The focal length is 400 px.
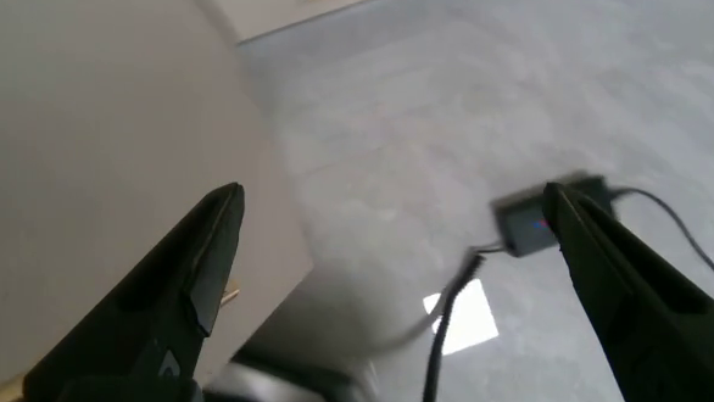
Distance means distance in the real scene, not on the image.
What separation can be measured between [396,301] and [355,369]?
16.0 centimetres

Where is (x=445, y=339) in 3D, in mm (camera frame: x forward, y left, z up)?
(773, -172, -270)

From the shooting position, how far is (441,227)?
2.519ft

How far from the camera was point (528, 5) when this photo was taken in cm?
77.1

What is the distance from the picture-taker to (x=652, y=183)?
77.7cm

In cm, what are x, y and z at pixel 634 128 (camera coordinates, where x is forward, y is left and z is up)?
(77.7, -55.0, 14.4)

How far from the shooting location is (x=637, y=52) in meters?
0.771

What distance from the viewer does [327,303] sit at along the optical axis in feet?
2.533

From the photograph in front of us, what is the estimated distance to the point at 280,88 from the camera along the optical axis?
2.508 ft

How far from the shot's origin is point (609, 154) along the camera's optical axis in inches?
30.57

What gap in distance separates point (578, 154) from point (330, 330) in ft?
1.949

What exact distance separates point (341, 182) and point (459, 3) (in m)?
0.416

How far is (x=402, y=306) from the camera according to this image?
0.777 meters

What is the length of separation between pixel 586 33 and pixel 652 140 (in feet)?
0.823

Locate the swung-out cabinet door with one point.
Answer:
(100,130)
